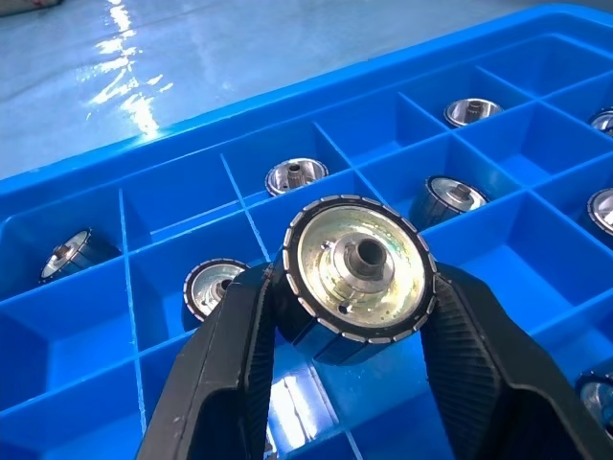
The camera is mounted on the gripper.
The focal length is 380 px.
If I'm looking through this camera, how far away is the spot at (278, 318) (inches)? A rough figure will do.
3
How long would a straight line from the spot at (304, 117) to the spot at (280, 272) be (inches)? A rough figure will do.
6
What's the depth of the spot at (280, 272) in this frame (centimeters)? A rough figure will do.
8
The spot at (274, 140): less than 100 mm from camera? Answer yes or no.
no
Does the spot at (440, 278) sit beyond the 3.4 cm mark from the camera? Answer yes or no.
yes
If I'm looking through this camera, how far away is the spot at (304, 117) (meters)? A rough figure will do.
0.21
